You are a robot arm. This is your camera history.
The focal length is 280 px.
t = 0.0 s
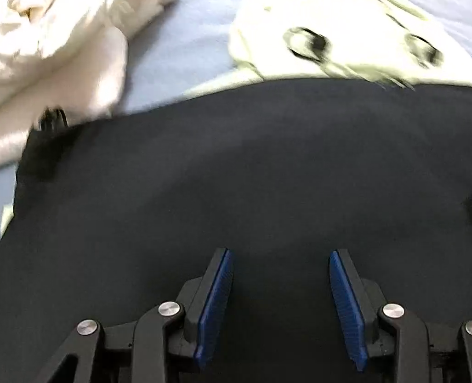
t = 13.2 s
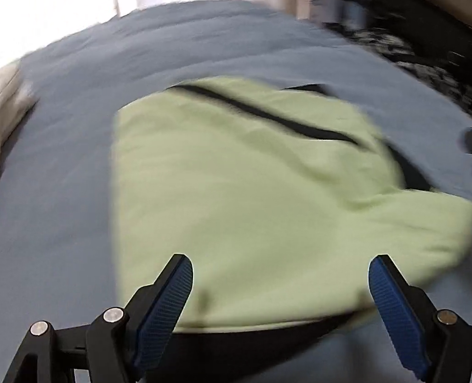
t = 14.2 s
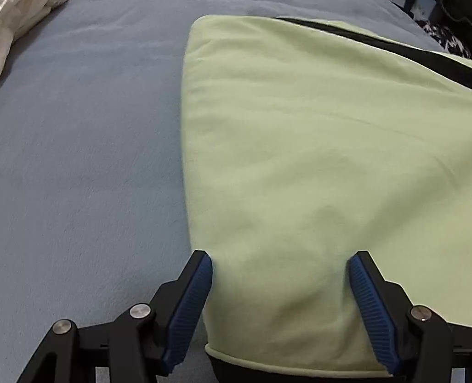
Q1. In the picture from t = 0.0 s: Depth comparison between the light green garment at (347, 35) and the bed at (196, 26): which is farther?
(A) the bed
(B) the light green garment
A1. (A) the bed

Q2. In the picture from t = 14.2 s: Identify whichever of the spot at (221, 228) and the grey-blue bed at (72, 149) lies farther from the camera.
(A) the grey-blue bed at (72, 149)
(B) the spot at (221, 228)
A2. (A) the grey-blue bed at (72, 149)

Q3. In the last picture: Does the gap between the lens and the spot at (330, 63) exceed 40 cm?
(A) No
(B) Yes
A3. (A) No

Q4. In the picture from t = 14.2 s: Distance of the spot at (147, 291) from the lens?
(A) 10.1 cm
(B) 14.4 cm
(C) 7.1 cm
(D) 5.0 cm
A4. (B) 14.4 cm

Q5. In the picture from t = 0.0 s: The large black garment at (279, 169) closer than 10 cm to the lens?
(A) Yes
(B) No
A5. (B) No

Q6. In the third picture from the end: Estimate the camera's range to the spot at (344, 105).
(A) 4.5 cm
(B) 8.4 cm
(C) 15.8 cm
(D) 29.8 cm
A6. (C) 15.8 cm

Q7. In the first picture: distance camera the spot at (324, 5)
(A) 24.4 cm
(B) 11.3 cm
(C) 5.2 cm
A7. (A) 24.4 cm

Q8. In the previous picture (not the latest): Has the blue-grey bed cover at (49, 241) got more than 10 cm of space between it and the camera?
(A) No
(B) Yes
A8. (B) Yes

